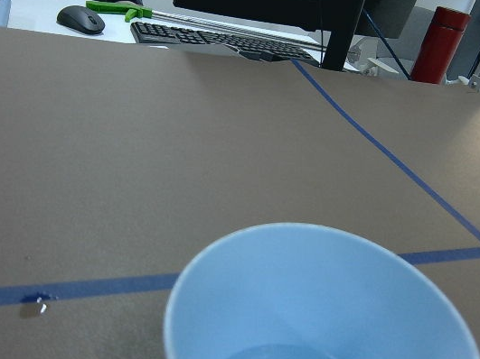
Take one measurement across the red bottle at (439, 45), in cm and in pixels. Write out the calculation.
Actual span ≈ 6.1 cm
Edge pixels: (423, 39), (454, 52)
Span in pixels = sqrt((454 - 423)^2 + (52 - 39)^2) = 34 px
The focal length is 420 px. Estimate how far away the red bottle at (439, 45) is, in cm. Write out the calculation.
Depth = focal length * actual span / span in pixels = 420 * 6.1 / 34 = 75.4 cm
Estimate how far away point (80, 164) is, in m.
0.284
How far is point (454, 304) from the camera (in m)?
0.249
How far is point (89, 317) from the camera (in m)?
0.185
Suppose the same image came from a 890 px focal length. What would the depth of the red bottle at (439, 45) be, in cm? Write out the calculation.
Depth = focal length * actual span / span in pixels = 890 * 6.1 / 34 = 159.7 cm
